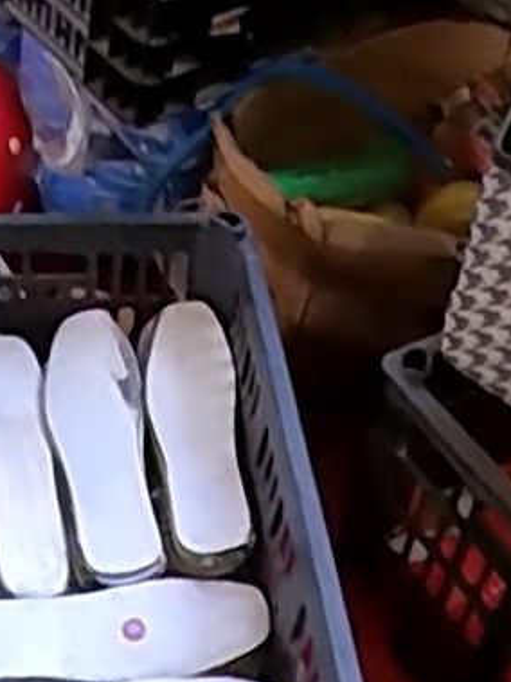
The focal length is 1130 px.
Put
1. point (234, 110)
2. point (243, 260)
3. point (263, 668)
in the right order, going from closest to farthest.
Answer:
point (263, 668) < point (243, 260) < point (234, 110)

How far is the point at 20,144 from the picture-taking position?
1087 millimetres

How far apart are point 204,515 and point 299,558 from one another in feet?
0.371

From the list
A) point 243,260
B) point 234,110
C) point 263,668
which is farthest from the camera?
point 234,110

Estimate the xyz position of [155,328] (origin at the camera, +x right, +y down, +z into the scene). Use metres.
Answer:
(-0.082, -0.010, 0.915)

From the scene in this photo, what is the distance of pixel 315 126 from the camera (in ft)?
3.496

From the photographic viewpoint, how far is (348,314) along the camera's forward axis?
0.966m

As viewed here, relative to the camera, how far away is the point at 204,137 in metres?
0.998

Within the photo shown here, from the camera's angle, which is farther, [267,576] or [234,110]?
[234,110]

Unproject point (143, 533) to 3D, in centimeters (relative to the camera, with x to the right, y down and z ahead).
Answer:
(-7.9, 13.4, 78.6)

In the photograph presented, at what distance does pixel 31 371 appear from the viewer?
884mm

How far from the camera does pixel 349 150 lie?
1102 millimetres

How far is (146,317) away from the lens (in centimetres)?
92.5

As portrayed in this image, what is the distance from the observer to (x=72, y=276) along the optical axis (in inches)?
35.06

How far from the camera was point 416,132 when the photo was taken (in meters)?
1.184

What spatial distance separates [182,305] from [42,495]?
0.197 m

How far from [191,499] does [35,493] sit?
0.113m

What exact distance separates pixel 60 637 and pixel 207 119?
465 mm

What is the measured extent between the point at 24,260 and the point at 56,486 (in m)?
0.178

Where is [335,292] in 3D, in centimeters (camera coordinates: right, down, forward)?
(6.7, -4.1, 95.8)

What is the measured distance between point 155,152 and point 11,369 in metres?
0.255

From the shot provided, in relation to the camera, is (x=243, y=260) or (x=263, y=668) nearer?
(x=263, y=668)
